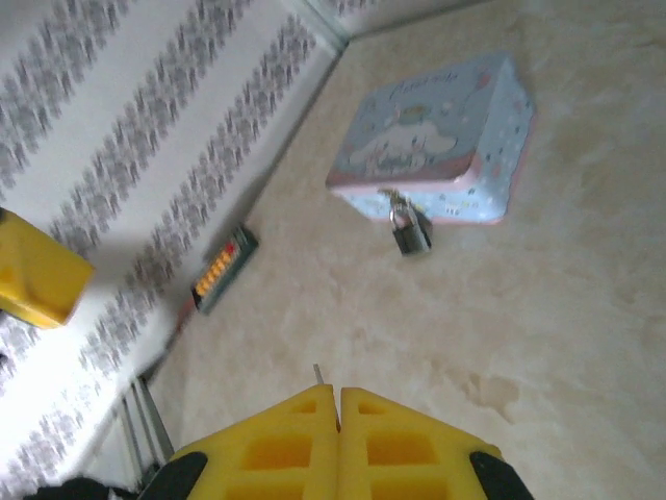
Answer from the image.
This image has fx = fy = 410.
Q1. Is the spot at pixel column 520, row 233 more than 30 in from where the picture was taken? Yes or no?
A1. no

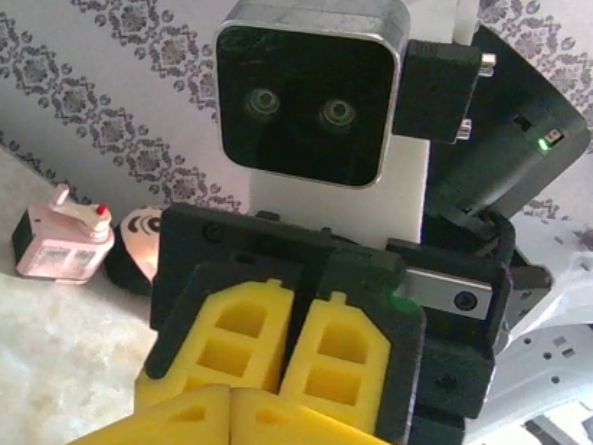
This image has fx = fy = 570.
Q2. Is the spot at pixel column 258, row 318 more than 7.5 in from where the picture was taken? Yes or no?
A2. no

